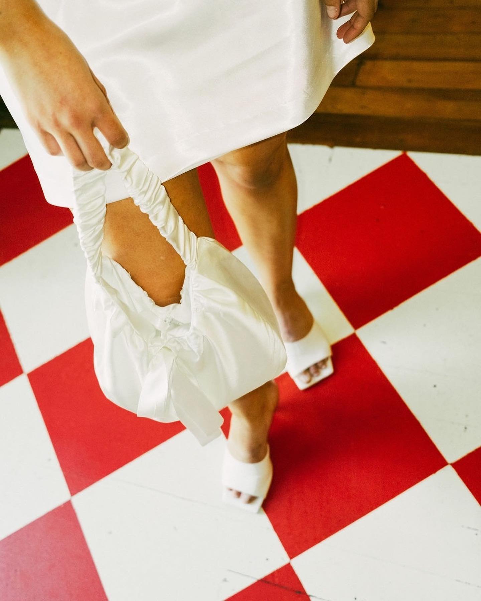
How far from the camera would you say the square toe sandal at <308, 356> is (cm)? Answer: 156.0 centimetres
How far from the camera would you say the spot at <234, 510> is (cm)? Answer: 150.5 centimetres
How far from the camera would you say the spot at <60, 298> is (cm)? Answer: 185.3 centimetres
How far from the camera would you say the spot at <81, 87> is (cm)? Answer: 98.4 centimetres
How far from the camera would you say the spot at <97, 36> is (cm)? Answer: 111.2 centimetres
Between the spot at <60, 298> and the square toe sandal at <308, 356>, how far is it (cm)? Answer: 59.6 centimetres
